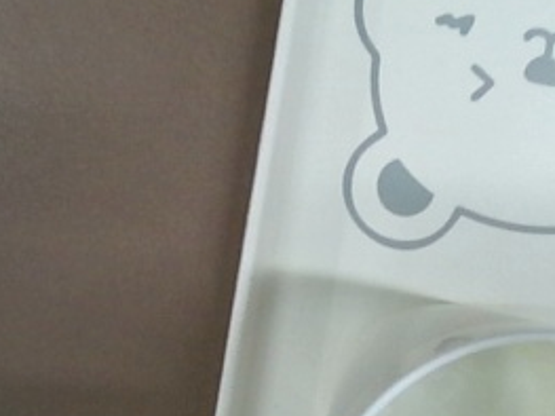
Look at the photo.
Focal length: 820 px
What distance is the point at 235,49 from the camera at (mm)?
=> 211 mm from the camera.
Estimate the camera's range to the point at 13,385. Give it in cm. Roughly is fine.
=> 22 cm from the camera.
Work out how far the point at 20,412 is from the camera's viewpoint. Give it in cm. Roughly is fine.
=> Estimated at 22 cm.
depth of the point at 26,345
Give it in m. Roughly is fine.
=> Roughly 0.22 m from the viewpoint.
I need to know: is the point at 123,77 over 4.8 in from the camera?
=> yes
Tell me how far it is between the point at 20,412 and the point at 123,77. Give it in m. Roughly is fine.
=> roughly 0.09 m
